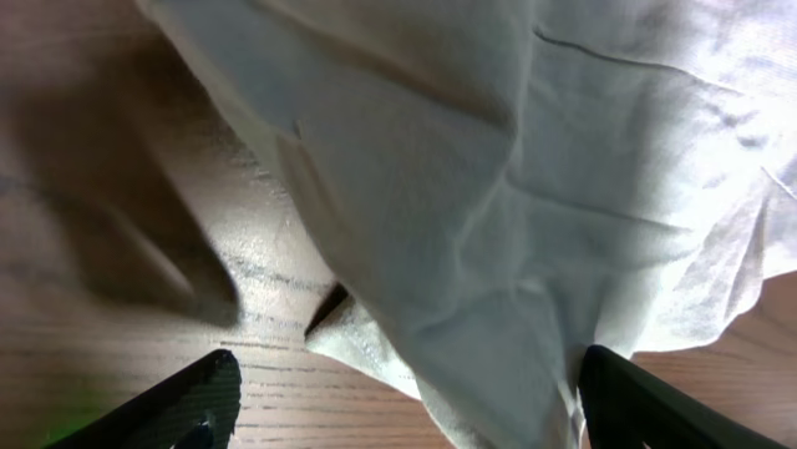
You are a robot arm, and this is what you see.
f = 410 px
<question>by how far is the cloth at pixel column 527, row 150 above or below the gripper axis in the wrist cam image
(Unit: m)</question>
<answer>Up 0.043 meters</answer>
<question>Which way is the cloth from the gripper, left or right?</question>
<answer>Right</answer>
<question>Determine the axial distance between the fingertips and the cloth. (Unit: m)</question>
<answer>Around 0.032 meters</answer>
